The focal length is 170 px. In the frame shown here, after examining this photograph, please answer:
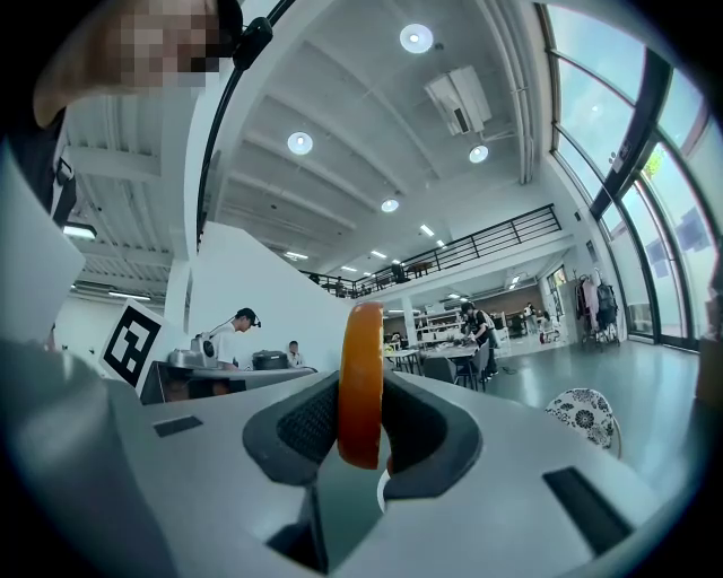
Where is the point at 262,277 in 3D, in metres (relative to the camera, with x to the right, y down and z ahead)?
(-2.051, -0.202, 3.184)

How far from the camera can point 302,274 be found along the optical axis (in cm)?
404.2

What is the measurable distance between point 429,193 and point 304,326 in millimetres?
5921

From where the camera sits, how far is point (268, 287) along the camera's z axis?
3219 millimetres

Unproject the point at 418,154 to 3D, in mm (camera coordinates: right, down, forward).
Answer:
(1646, -3990, 4238)

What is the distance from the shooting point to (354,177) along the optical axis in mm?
5090

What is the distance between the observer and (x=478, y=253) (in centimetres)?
441.3

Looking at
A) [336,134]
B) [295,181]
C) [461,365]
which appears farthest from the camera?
[295,181]

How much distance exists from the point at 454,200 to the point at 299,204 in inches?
211.88

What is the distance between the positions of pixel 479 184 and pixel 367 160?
3.564 meters

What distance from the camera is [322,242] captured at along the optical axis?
26.712 feet

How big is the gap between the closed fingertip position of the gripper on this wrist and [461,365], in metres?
2.991

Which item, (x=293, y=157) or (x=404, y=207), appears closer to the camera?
(x=293, y=157)

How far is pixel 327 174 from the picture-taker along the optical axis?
183.69 inches

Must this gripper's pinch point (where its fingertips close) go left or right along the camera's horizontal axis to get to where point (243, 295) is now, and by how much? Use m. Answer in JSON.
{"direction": "left", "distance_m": 2.198}

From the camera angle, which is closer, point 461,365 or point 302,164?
point 461,365

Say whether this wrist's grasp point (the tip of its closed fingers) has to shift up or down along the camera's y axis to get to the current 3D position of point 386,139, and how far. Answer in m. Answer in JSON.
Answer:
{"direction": "up", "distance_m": 4.124}

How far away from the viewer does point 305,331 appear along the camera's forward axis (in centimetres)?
361.5

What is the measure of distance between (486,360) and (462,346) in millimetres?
614

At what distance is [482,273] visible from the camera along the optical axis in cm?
411.9

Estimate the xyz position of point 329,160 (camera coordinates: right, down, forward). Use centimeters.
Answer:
(-102.3, -377.8, 438.7)

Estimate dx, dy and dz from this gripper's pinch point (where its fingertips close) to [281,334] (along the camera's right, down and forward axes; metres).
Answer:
(-1.605, 0.890, 3.019)

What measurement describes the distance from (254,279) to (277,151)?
3623 mm

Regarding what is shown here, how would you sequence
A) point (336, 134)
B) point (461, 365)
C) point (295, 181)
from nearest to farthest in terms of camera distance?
point (461, 365) < point (336, 134) < point (295, 181)

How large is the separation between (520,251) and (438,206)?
3066 mm

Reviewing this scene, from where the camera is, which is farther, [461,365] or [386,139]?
[386,139]

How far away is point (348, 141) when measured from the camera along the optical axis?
3682 millimetres
